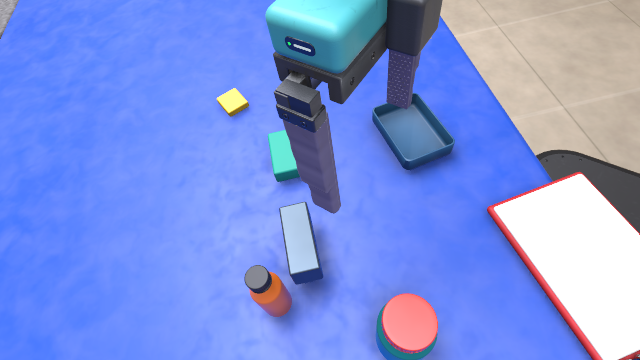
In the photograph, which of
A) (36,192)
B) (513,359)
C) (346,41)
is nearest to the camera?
(346,41)

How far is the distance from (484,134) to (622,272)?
270 millimetres

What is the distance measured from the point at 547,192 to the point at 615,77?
5.017 feet

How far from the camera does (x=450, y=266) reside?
49.6 cm

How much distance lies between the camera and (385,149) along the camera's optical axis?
615 mm

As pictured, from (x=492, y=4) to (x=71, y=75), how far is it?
6.671ft

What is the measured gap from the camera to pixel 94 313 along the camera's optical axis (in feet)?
1.700

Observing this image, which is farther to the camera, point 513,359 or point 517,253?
point 517,253

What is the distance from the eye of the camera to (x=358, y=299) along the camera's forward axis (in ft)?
1.596

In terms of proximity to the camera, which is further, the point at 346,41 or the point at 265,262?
the point at 265,262

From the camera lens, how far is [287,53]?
0.196 m

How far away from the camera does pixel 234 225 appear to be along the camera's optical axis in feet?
1.868

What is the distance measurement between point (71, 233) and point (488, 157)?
701 millimetres

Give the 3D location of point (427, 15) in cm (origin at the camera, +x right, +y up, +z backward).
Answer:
(5.9, 9.0, -19.5)

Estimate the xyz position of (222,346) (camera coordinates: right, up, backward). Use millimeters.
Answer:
(-129, -221, -474)

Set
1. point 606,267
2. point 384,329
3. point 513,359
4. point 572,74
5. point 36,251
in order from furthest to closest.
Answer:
point 572,74
point 36,251
point 606,267
point 513,359
point 384,329

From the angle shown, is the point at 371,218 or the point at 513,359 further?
the point at 371,218

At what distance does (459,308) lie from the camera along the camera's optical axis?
46.6 cm

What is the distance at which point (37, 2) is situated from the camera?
1035 mm

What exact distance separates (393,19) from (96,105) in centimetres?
76.8

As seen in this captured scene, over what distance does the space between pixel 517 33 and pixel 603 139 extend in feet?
2.336

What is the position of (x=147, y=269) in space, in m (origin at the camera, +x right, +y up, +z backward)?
(-0.263, -0.137, -0.546)

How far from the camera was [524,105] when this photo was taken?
1.566m
